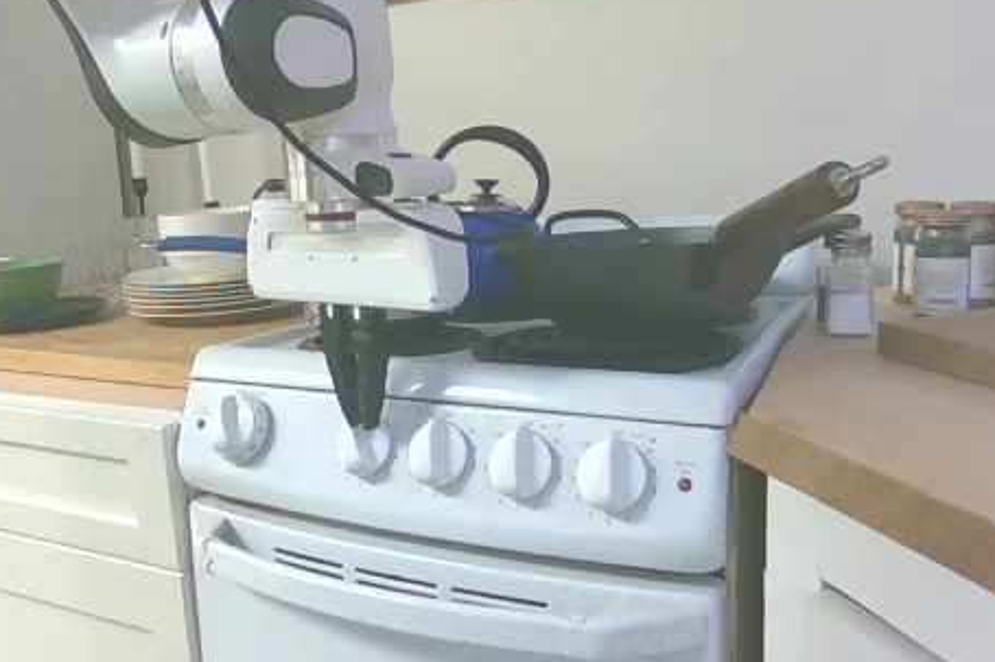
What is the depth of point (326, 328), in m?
0.672
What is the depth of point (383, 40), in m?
0.621
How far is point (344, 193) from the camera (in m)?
0.606
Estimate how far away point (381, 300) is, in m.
0.626
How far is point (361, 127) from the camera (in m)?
0.612
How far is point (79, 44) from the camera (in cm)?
57.5
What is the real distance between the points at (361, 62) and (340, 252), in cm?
13.9
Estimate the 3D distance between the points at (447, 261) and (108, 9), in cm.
27.8
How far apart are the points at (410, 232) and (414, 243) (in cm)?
0.8
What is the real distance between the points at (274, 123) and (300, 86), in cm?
3.0
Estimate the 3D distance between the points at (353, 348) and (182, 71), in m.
0.237
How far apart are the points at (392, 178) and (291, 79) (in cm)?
9.5
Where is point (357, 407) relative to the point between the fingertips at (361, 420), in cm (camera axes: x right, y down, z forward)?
-0.2, -1.2, -1.5
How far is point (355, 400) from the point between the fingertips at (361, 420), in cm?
2.3
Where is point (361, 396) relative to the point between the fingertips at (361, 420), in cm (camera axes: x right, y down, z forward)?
0.2, -2.1, -1.9
